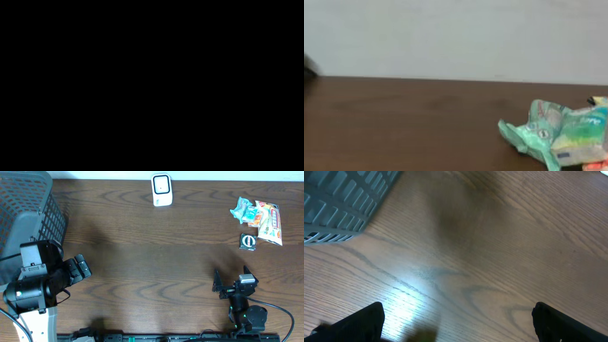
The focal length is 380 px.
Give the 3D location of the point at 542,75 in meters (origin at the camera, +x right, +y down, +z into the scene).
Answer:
(0.135, -0.014, 0.636)

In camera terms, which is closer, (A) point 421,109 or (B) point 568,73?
(A) point 421,109

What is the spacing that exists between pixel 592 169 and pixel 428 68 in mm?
306

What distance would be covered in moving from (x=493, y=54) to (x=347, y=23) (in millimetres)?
230

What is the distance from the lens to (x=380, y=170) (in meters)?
0.39

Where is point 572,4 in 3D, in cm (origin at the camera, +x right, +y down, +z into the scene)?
(16.3, -11.4, 59.3)

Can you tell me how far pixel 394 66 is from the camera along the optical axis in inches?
24.15

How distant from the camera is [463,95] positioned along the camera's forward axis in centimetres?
57.8

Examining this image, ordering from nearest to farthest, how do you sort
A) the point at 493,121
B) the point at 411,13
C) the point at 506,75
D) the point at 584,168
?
the point at 584,168, the point at 493,121, the point at 411,13, the point at 506,75

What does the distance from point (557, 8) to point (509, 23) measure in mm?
69

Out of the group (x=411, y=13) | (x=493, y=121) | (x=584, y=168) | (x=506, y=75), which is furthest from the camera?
(x=506, y=75)

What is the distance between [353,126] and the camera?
474 millimetres

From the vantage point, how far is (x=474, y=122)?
0.51 meters

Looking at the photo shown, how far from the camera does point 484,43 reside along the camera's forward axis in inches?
23.95

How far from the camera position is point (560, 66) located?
632mm

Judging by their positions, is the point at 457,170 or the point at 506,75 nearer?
the point at 457,170

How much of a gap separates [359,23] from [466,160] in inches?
11.33

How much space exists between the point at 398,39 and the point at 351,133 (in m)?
0.19

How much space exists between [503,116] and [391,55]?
0.20 m

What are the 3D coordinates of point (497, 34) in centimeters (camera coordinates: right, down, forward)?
(6.0, -7.5, 60.4)

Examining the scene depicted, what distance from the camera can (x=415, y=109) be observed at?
527 millimetres

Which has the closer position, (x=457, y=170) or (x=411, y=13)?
(x=457, y=170)

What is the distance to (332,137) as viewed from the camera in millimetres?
444
